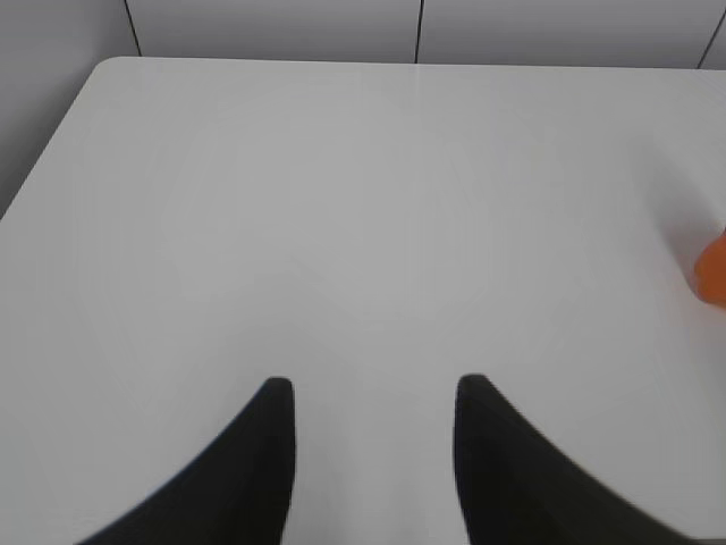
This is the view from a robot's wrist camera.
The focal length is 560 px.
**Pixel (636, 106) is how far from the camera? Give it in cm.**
approximately 58.3 cm

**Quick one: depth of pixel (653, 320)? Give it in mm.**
approximately 387 mm

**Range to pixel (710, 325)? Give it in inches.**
approximately 15.2 in

